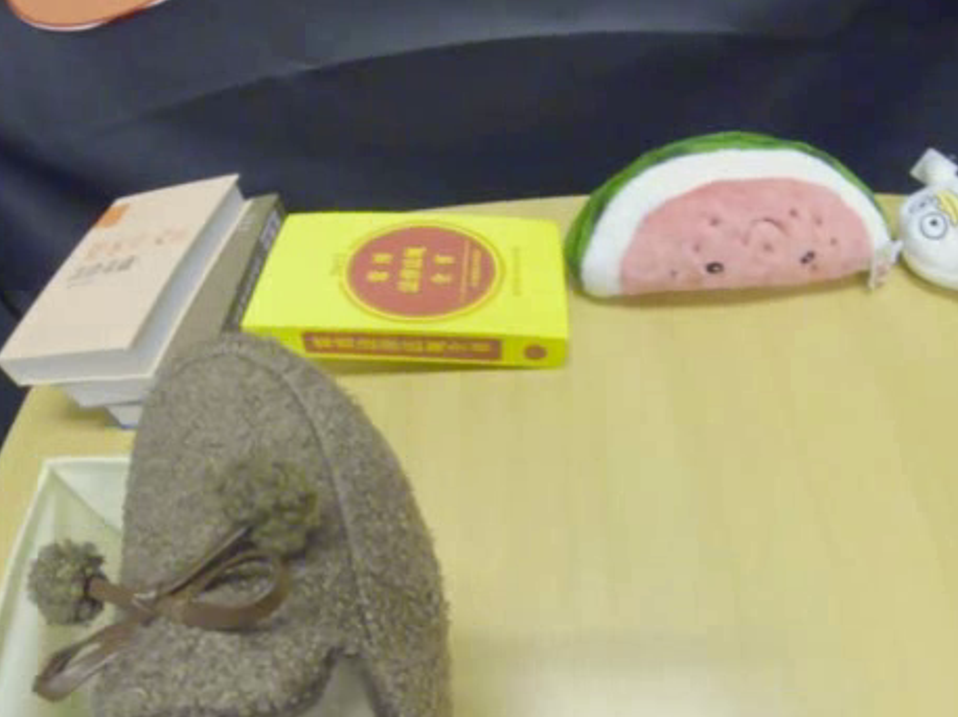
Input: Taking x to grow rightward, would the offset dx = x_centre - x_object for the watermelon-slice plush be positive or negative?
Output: Negative
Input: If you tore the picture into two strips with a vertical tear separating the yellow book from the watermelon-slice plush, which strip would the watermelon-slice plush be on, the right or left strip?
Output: Right
